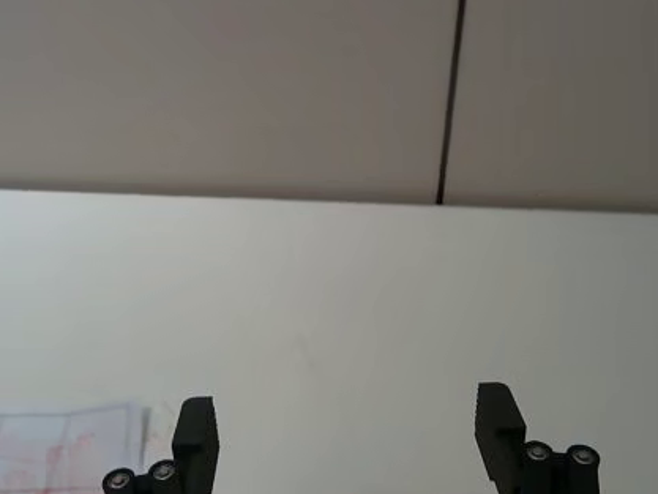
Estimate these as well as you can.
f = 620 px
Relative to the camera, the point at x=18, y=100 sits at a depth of 39.4 centimeters.
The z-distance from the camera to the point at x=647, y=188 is 39.0 centimeters.
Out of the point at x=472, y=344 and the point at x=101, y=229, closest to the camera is the point at x=472, y=344.
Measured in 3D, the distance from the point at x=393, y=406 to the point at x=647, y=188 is 22.0 centimeters.
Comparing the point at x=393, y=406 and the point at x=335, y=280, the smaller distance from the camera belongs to the point at x=393, y=406.
